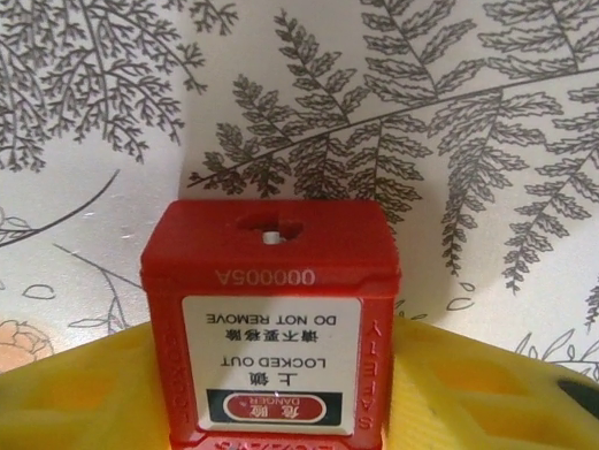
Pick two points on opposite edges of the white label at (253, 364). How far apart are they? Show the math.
Actual size ≈ 2.6 cm
Endpoints: (191, 364), (357, 366)
Apparent size = √((357 - 191)² + (366 - 364)²) = 166 px
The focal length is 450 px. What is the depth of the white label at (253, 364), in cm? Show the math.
Distance from the camera = focal length · actual size / apparent size = 450 · 2.6 / 166 = 7.0 cm
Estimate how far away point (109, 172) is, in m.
0.08
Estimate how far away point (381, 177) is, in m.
0.08
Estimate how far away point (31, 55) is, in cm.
7.5
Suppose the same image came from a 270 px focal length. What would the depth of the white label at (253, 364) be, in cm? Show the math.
Distance from the camera = focal length · actual size / apparent size = 270 · 2.6 / 166 = 4.2 cm
